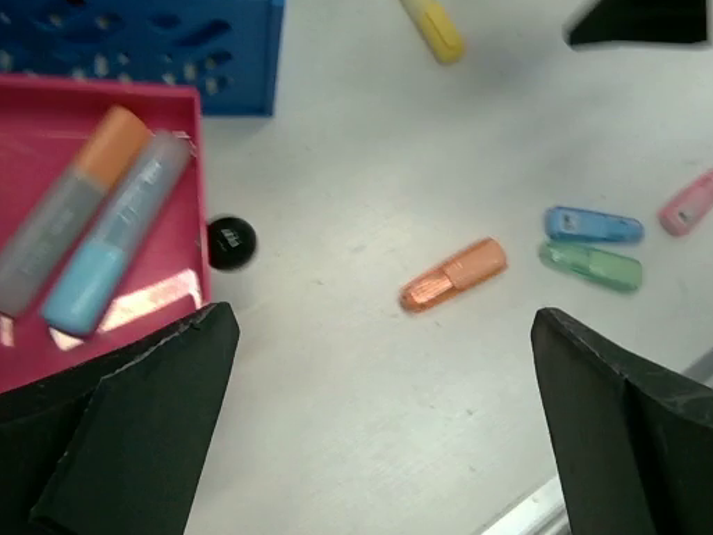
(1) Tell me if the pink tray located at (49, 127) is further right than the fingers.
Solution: No.
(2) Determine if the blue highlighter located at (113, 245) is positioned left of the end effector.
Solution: Yes.
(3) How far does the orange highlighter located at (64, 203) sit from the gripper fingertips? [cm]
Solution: roughly 21.2 cm
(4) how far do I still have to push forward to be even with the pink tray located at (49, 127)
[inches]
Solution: 6.0 in.
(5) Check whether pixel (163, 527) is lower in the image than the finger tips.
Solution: Yes.
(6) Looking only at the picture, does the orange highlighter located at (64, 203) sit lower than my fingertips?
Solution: No.
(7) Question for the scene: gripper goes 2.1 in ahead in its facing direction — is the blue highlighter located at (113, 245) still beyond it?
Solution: Yes.
